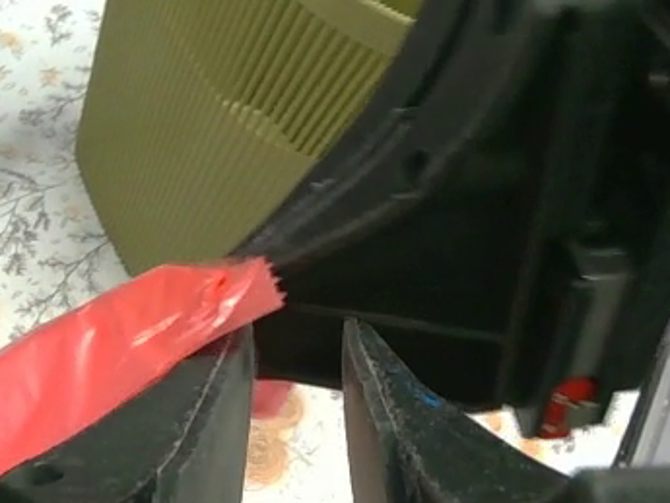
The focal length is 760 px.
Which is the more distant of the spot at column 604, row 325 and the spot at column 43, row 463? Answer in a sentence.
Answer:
I'd go with the spot at column 604, row 325.
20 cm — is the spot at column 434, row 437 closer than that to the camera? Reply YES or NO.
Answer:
YES.
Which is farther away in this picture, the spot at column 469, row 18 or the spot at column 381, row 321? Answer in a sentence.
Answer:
The spot at column 381, row 321 is deeper.
